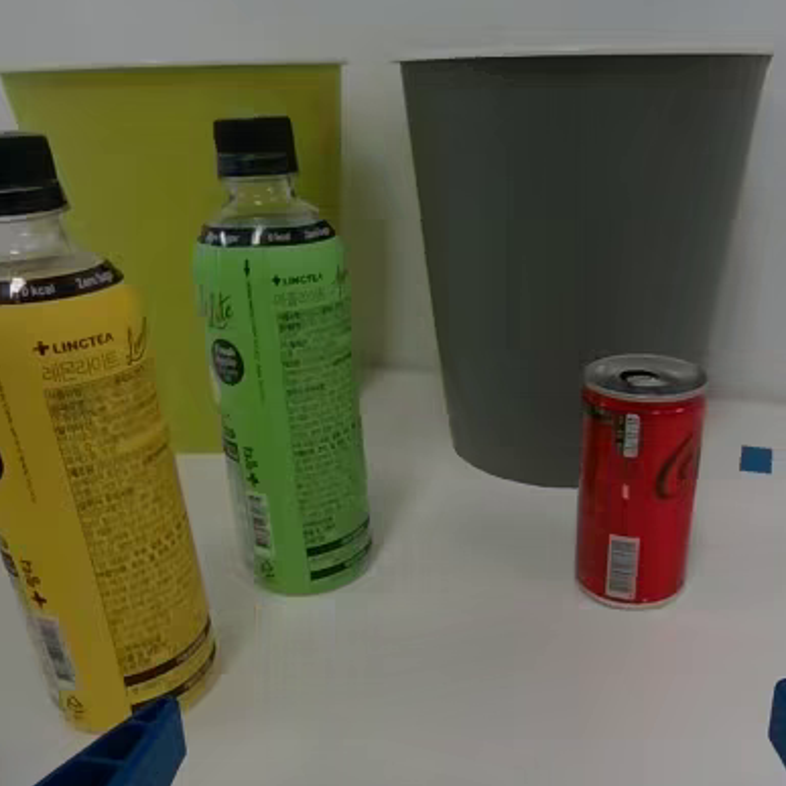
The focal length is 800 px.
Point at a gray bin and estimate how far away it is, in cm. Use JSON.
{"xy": [547, 220], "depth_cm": 39.1}
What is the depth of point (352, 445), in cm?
35.9
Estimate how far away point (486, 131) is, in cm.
37.8
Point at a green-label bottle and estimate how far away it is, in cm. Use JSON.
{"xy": [273, 291], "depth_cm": 30.9}
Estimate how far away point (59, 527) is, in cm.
25.3
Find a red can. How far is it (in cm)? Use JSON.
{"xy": [642, 435], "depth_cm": 32.0}
